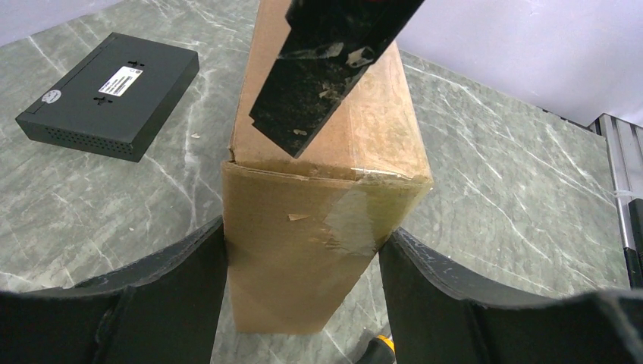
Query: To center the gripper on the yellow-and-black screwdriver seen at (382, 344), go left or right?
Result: right
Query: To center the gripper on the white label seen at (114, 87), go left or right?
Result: left
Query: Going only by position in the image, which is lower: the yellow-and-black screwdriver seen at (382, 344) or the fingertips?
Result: the yellow-and-black screwdriver seen at (382, 344)
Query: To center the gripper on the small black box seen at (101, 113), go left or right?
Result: left
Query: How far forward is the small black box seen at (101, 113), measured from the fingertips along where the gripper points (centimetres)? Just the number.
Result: 15.6
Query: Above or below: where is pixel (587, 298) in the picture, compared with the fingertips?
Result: below
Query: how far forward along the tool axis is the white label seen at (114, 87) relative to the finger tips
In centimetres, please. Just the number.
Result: 19.4
